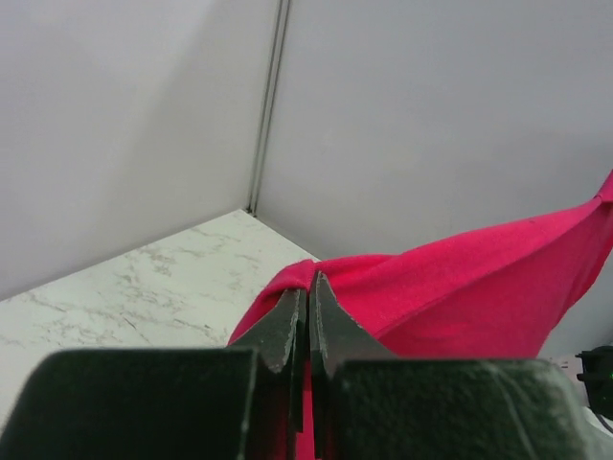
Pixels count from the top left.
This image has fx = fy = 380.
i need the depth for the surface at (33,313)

743mm.

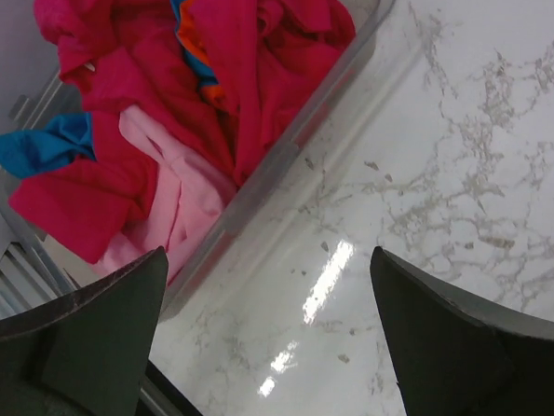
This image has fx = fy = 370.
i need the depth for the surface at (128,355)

109mm.

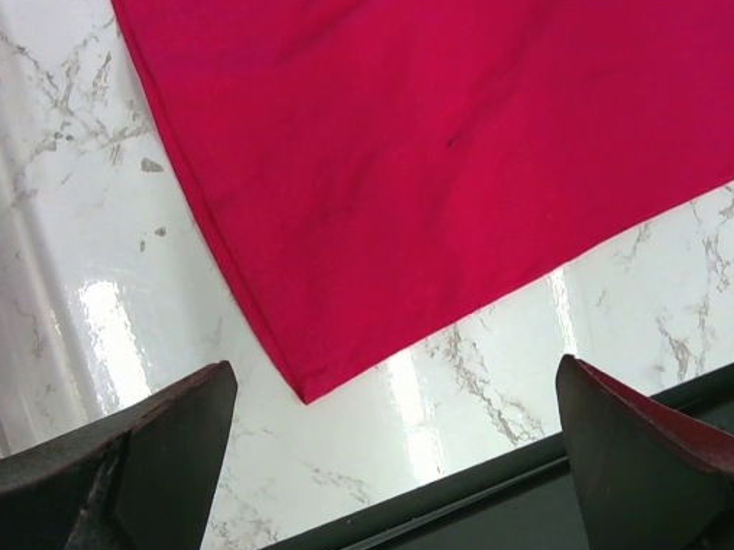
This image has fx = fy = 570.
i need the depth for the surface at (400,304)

333mm.

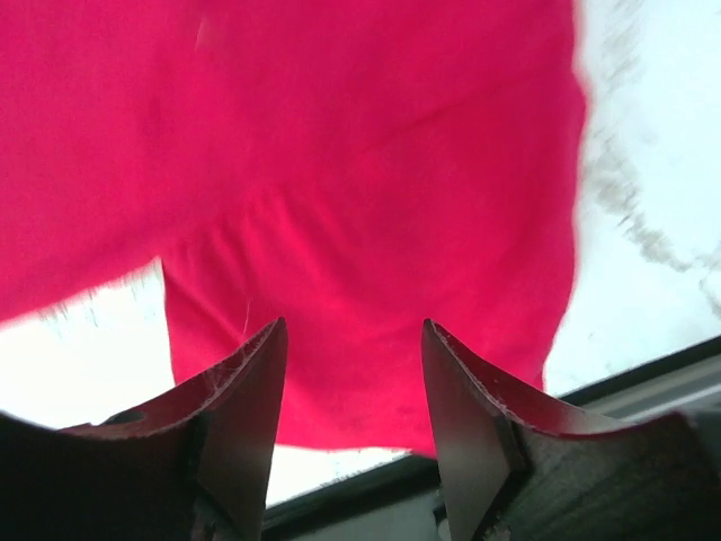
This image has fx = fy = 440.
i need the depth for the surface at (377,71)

167mm.

